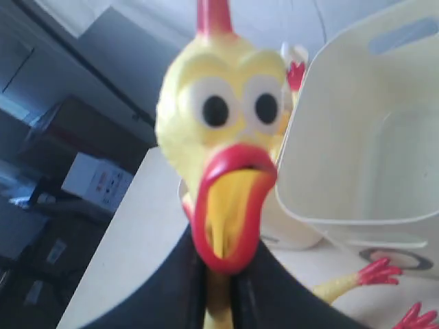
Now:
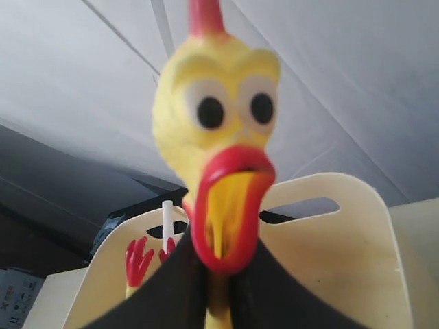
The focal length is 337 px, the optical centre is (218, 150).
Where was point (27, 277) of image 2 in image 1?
[115, 168]
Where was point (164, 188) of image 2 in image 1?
hidden
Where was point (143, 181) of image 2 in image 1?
hidden
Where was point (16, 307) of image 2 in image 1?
[108, 190]
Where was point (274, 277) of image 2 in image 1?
on the gripper
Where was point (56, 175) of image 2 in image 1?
[151, 75]
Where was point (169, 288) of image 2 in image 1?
on the gripper
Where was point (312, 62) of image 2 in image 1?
out of view
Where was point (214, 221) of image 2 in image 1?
moved
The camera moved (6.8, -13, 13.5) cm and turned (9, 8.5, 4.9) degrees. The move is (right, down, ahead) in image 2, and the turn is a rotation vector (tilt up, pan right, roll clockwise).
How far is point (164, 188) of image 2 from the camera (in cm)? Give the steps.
Same point in image 1: hidden, so can't triangulate
Depth by eye ~ 99.9 cm
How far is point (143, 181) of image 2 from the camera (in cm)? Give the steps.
Same point in image 1: hidden, so can't triangulate
Depth by eye ~ 95.9 cm
